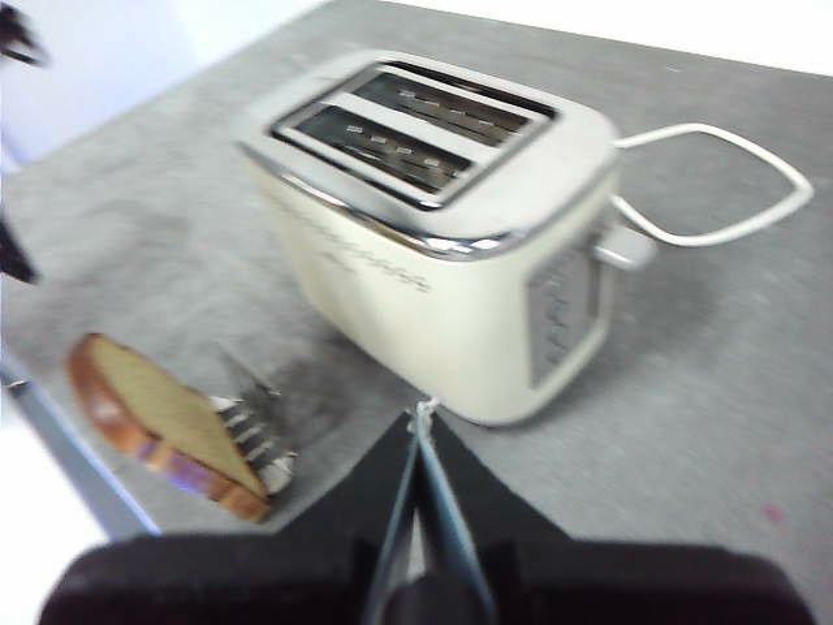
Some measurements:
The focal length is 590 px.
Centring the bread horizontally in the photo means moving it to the right.
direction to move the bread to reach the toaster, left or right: right
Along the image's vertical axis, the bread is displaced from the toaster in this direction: down.
